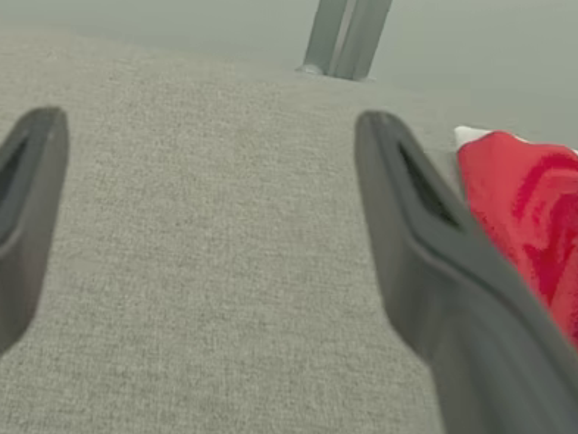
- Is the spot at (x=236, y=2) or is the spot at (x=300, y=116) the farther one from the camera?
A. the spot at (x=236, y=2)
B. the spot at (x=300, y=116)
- A
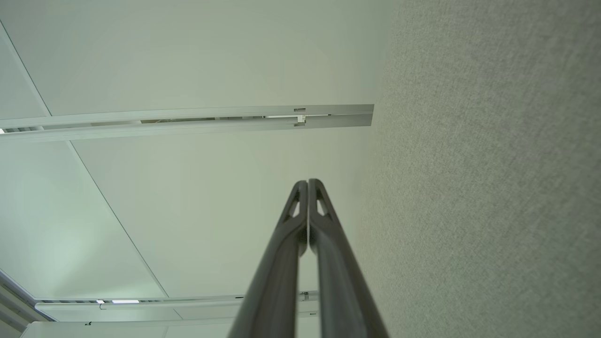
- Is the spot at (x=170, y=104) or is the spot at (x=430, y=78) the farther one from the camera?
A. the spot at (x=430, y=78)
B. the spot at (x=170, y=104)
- B
